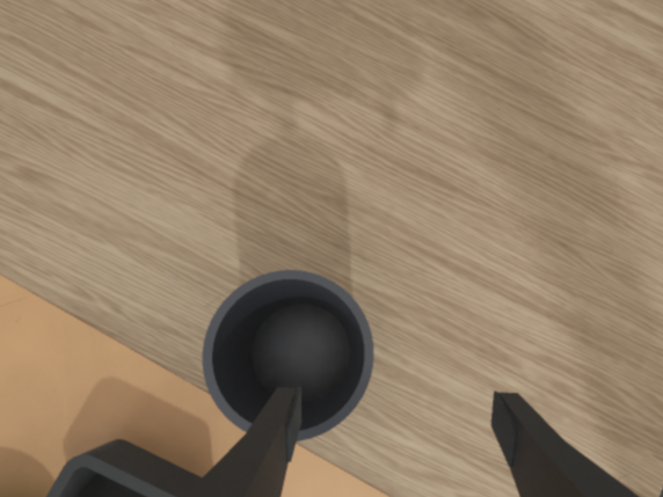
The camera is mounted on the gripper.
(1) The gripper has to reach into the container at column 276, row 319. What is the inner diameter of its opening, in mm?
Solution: 69
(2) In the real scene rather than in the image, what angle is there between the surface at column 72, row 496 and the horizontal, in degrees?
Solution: 90
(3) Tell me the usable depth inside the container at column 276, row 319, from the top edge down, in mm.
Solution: 122
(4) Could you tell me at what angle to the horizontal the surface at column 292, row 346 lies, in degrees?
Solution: 0
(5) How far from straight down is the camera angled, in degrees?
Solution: 12
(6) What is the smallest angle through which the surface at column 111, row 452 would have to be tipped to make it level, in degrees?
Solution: 90
